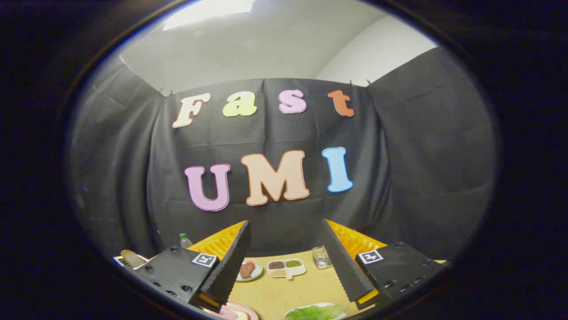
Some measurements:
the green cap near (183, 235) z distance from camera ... 450 mm.
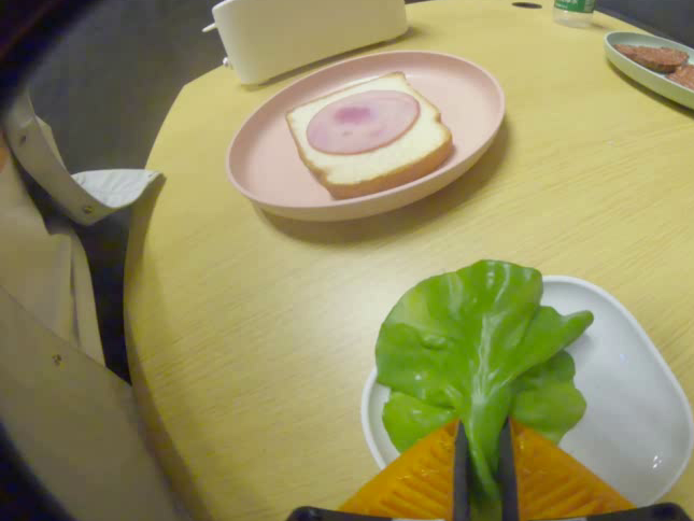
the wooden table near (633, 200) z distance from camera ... 175 mm.
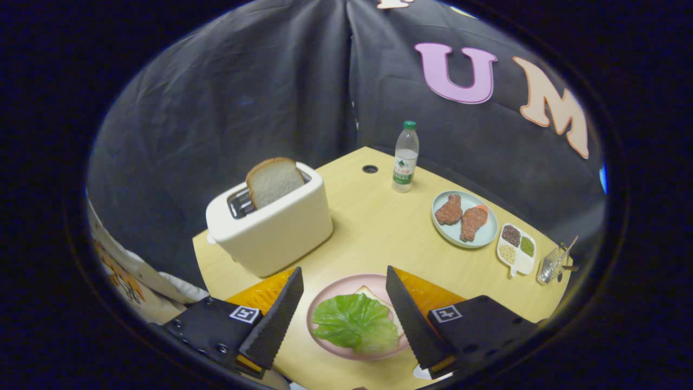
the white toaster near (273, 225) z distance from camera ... 248 mm.
